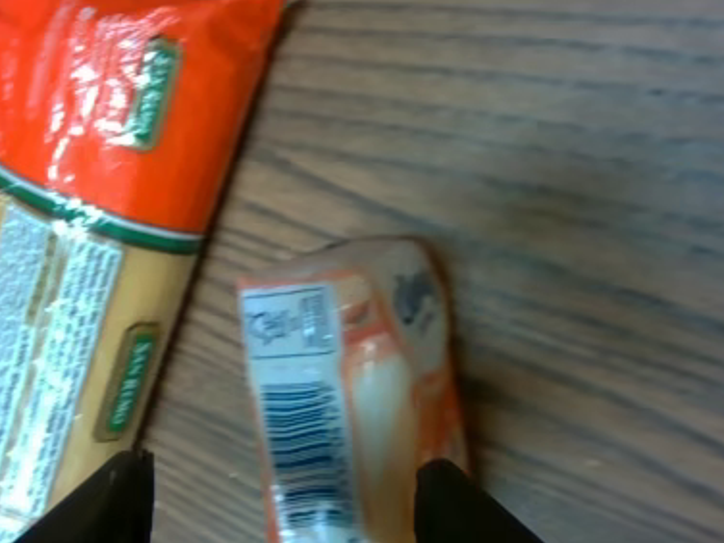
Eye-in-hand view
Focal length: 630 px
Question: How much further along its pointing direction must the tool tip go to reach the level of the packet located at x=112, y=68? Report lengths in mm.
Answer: 69 mm

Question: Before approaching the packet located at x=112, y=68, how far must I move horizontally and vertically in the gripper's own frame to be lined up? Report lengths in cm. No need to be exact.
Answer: 4 cm to the left and 5 cm up

